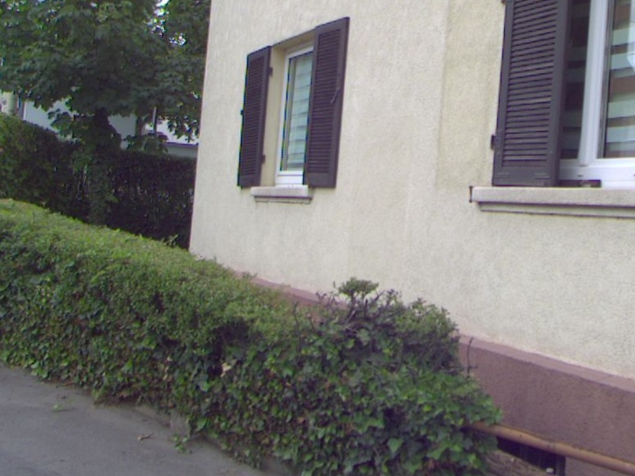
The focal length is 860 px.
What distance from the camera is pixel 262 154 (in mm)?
8262

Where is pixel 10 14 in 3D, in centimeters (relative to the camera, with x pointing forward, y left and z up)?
(1149, 394, 279)

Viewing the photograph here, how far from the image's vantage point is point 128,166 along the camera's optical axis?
42.4ft

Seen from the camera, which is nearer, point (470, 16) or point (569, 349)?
point (569, 349)

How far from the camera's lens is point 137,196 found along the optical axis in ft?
43.1

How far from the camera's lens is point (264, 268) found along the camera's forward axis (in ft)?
26.7

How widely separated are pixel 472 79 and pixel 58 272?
2792 millimetres

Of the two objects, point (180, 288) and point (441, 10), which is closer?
point (180, 288)

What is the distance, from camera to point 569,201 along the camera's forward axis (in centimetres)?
418

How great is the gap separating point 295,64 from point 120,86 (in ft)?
15.3

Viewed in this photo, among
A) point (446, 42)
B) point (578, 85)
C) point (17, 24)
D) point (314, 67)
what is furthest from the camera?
point (17, 24)

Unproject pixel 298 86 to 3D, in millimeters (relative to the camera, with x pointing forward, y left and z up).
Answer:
(8345, 174, 1409)

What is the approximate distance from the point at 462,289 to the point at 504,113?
1.04 m

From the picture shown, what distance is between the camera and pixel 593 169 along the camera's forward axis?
170 inches

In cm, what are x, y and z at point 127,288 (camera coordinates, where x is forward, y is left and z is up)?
(472, 100, -26)

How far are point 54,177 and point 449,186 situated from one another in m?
7.79

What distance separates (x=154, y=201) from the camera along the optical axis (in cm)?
1309

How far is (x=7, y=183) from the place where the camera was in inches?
394

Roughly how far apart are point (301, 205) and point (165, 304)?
113 inches

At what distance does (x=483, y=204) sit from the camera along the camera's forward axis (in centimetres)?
496

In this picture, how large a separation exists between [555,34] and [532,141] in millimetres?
553

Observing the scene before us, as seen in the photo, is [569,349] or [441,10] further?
[441,10]

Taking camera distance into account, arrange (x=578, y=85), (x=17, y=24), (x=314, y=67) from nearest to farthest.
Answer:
1. (x=578, y=85)
2. (x=314, y=67)
3. (x=17, y=24)
